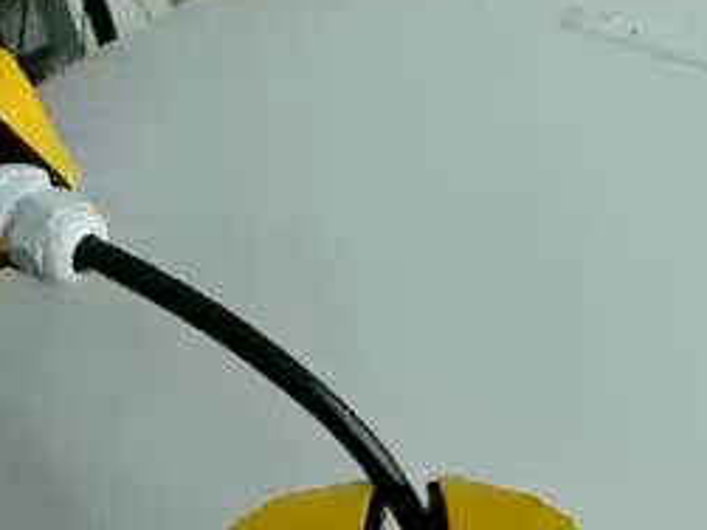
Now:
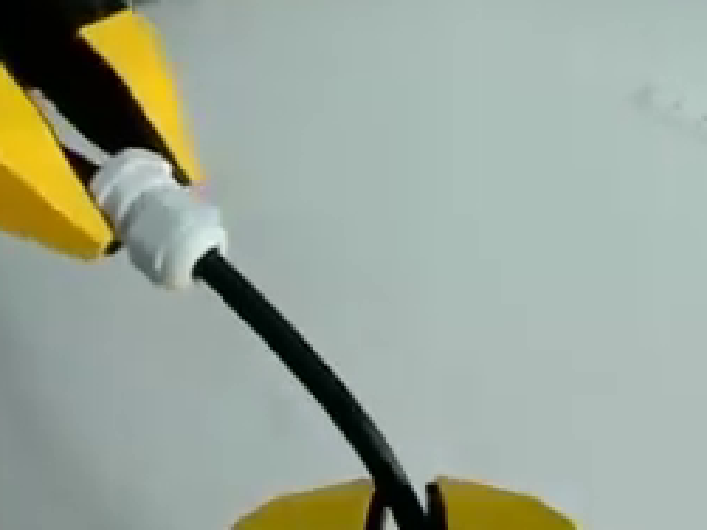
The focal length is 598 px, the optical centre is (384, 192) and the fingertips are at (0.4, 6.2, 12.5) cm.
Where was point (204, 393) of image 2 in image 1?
[185, 404]
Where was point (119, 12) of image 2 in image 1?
out of view
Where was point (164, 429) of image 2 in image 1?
[155, 446]
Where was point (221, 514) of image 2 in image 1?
[225, 514]
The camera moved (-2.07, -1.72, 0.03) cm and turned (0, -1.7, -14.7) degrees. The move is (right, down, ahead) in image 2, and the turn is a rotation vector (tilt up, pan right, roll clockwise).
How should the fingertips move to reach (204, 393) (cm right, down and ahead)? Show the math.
In image 1: (185, 404)
Lens distortion: too large to triangulate
Estimated depth ≈ 25.8 cm
Right of the camera ≈ -8.4 cm
Down from the camera ≈ 9.3 cm
Offset = (right, down, depth) - fingertips = (-8.4, 9.3, 25.8) - (0.4, 6.2, 12.5) = (-8.8, 3.1, 13.3) cm
Between the fingers? no
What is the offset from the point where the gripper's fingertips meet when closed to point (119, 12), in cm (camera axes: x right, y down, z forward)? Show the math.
In image 1: out of view, so can't triangulate
Estimated depth ≈ 13.2 cm
Right of the camera ≈ -6.5 cm
Down from the camera ≈ -4.4 cm
Offset = (right, down, depth) - fingertips = (-6.5, -4.4, 13.2) - (0.4, 6.2, 12.5) = (-6.9, -10.6, 0.7) cm
Between the fingers? no
